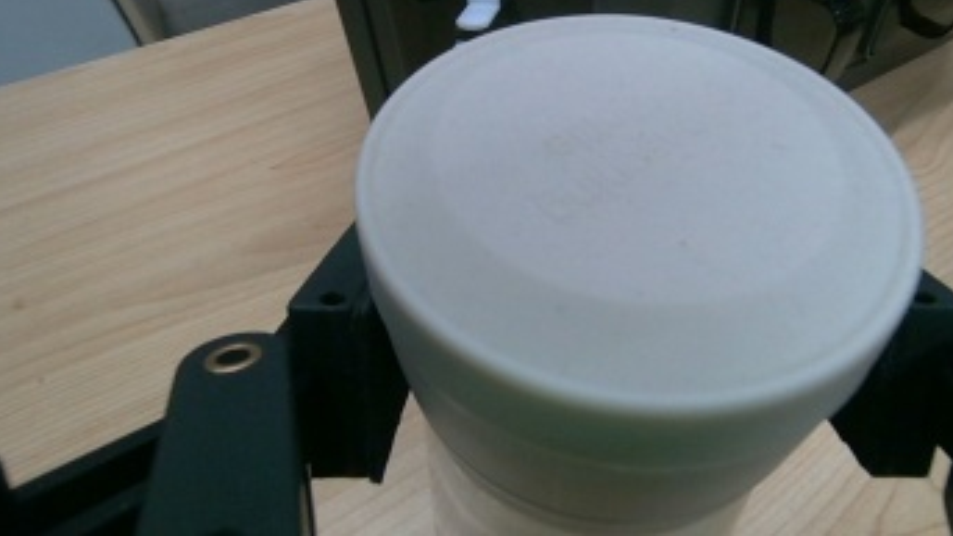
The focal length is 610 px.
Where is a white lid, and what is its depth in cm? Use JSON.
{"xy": [643, 229], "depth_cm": 6.0}
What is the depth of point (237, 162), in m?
0.334
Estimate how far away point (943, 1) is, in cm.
32.0
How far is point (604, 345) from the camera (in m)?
0.052
